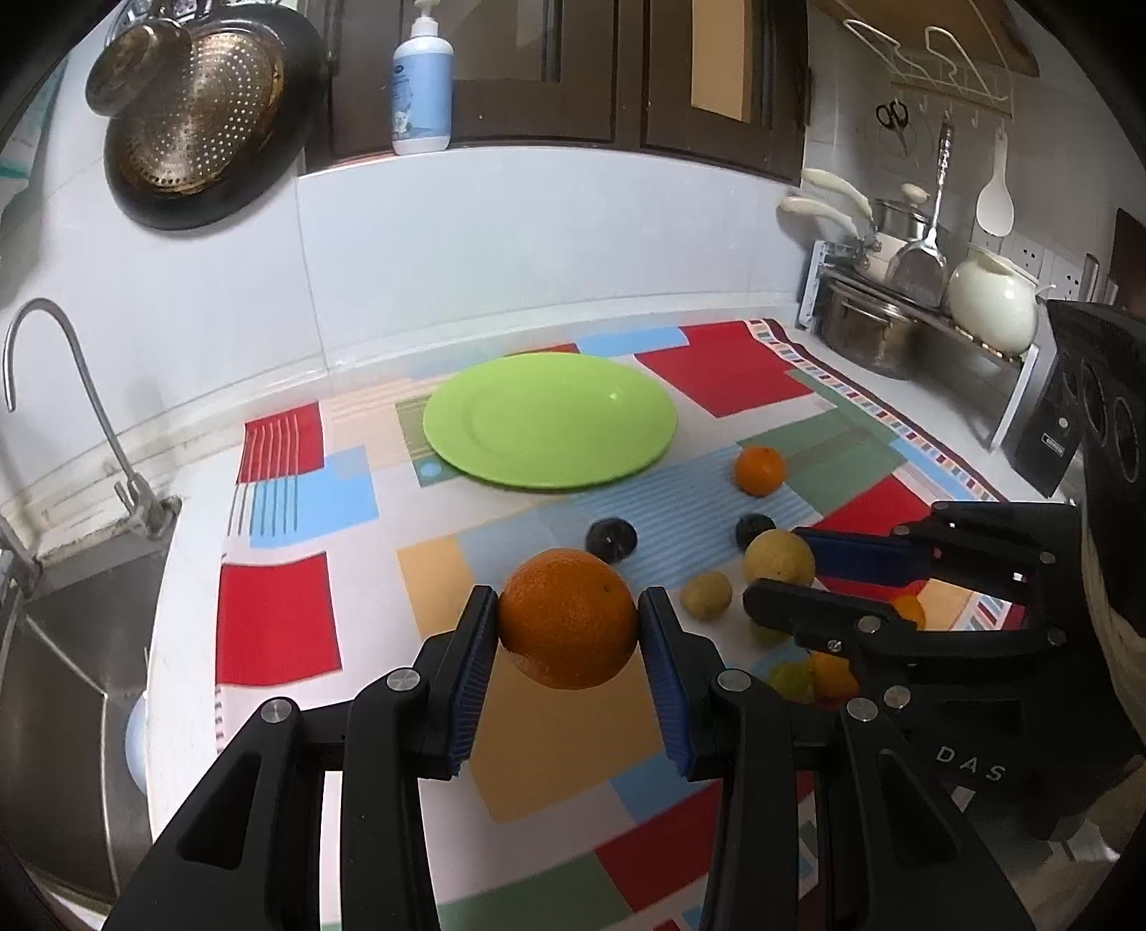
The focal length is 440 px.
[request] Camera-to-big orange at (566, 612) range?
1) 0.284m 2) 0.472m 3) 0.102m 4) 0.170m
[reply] 3
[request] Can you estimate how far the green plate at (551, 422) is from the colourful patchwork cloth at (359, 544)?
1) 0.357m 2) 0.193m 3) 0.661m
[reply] 2
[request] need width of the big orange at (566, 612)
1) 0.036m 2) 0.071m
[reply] 1
